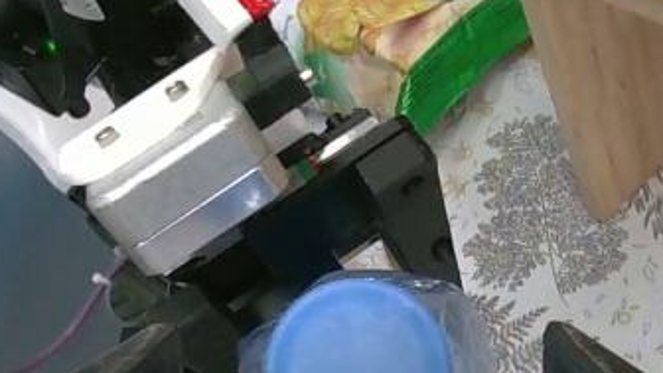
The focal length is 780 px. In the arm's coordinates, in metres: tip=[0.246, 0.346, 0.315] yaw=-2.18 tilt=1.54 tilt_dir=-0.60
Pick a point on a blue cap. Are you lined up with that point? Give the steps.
Blue cap: at (362, 368)
Going straight down, the gripper lands at: (360, 341)
Error right in the image ≈ 0.007 m
Error up in the image ≈ -0.015 m
Image right, in the arm's axes = (cos(yaw), sin(yaw)) = (cos(-2.18), sin(-2.18)) = (-0.572, -0.820)
Image up, in the arm's axes = (-sin(yaw), cos(yaw)) = (0.820, -0.572)
Move = error right * image right + error up * image up = 0.007 * (-0.572, -0.820) + (-0.015) * (0.820, -0.572) = (-0.016, 0.003) m
Goal = tip + move = (0.246, 0.346) + (-0.016, 0.003) = (0.230, 0.349) m
Distance to move = sqrt((-0.016)^2 + 0.003^2) = 0.016 m
Lined up (within 0.02 m)? 0.016 < 0.02, so yes
